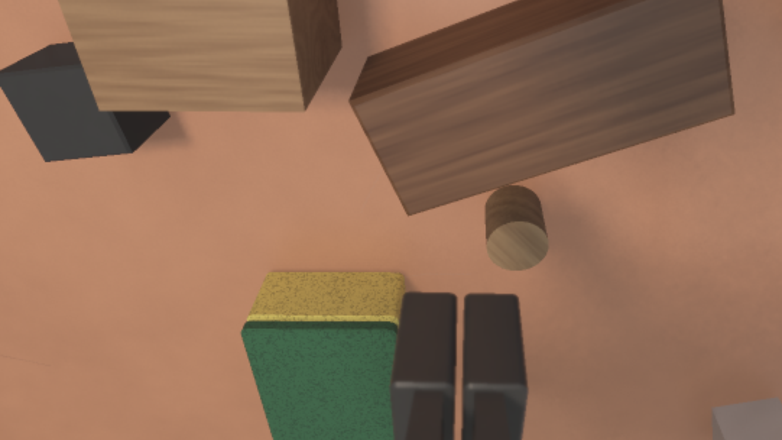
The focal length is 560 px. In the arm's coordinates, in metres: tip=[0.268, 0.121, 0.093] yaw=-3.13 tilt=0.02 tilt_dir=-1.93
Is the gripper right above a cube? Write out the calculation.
Cube: at (70, 109)
Spot straight below the gripper: (462, 159)
Error right in the image ≈ -0.114 m
Error up in the image ≈ 0.009 m
Image right, in the arm's axes = (cos(yaw), sin(yaw)) = (cos(-3.13), sin(-3.13)) = (-1.000, -0.012)
Image up, in the arm's axes = (-sin(yaw), cos(yaw)) = (0.012, -1.000)
Move = error right × image right + error up × image up = -0.114 × (-1.000, -0.012) + 0.009 × (0.012, -1.000) = (0.114, -0.008) m
Goal = tip + move = (0.268, 0.121) + (0.114, -0.008) = (0.382, 0.113) m
Distance to move = √(0.114² + (-0.008)²) = 0.114 m
Lined up (within 0.02 m)? 0.114 ≥ 0.02, so no
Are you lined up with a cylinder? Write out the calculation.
Cylinder: at (515, 229)
Spot straight below the gripper: (462, 159)
Error right in the image ≈ 0.019 m
Error up in the image ≈ -0.034 m
Image right, in the arm's axes = (cos(yaw), sin(yaw)) = (cos(-3.13), sin(-3.13)) = (-1.000, -0.012)
Image up, in the arm's axes = (-sin(yaw), cos(yaw)) = (0.012, -1.000)
Move = error right × image right + error up × image up = 0.019 × (-1.000, -0.012) + (-0.034) × (0.012, -1.000) = (-0.019, 0.034) m
Goal = tip + move = (0.268, 0.121) + (-0.019, 0.034) = (0.249, 0.155) m
Distance to move = √((-0.019)² + 0.034²) = 0.039 m
Lined up (within 0.02 m)? 0.039 ≥ 0.02, so no
